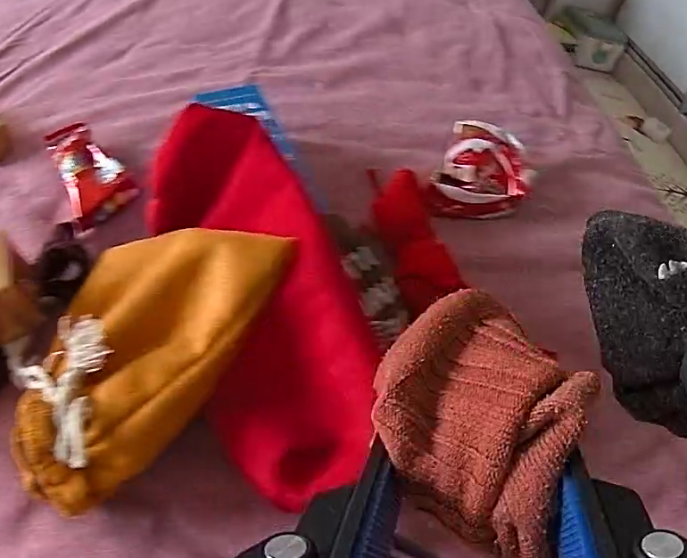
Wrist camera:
the dark grey sock at (659, 295) camera distance: 13.0 centimetres
dist the mustard drawstring pouch at (151, 340) to the red wrapper at (90, 175): 16.9 centimetres
the red sock at (414, 233) distance from the red cloth at (285, 286): 10.8 centimetres
dist the dark grey sock at (659, 295) to the crumpled red-and-white wrapper at (483, 168): 23.8 centimetres
front-most of the red cloth at (285, 286), the red wrapper at (90, 175): the red cloth
depth to the red sock at (414, 233): 29.9 centimetres
